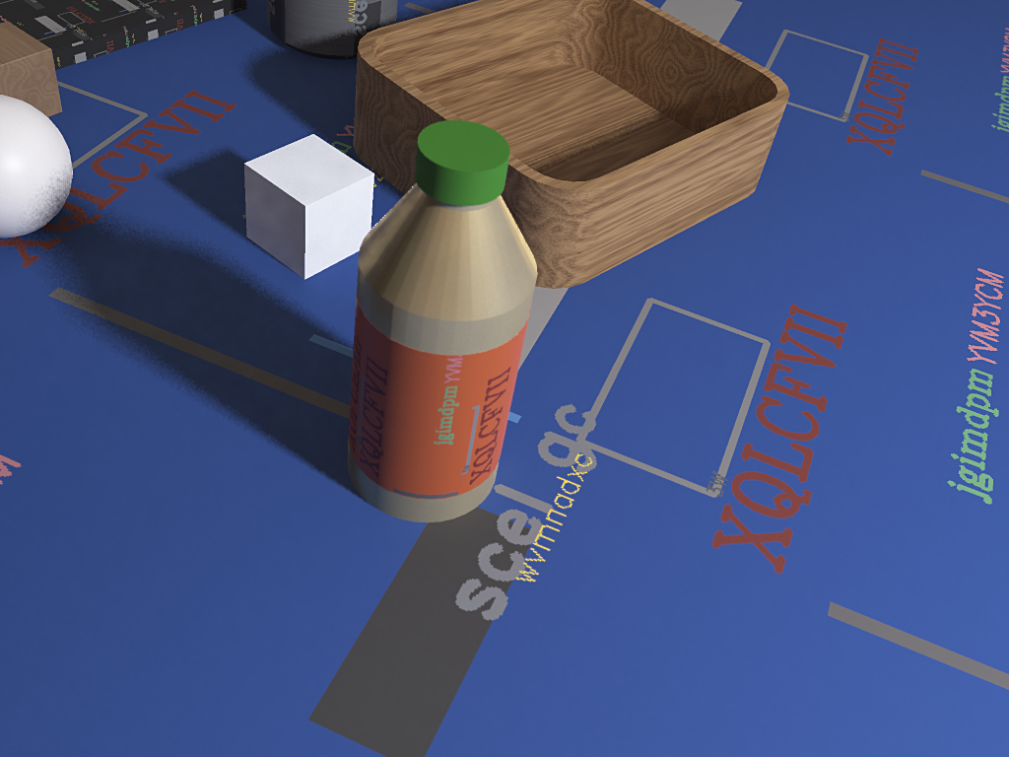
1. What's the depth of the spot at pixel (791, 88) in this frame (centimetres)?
73.9
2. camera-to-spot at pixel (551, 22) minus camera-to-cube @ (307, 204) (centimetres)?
18.9
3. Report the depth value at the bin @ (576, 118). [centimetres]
66.2
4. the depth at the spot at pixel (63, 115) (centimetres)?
59.1
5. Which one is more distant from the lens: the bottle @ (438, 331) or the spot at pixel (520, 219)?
spot at pixel (520, 219)
